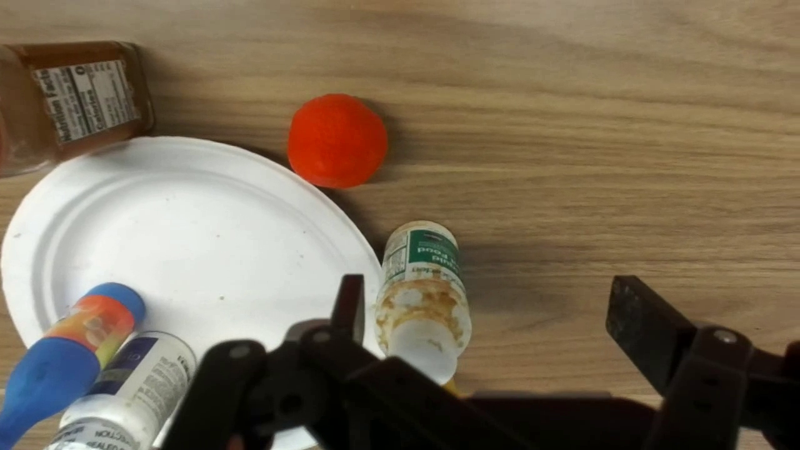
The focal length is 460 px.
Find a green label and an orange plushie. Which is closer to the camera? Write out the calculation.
Green label: at (435, 249), depth ≈ 22.5 cm
Orange plushie: at (337, 140), depth ≈ 19.4 cm
Comparison: 19.4 < 22.5
Closer: orange plushie
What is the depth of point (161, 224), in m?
0.257
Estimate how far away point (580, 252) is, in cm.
26.1
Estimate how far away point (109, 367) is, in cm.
25.7
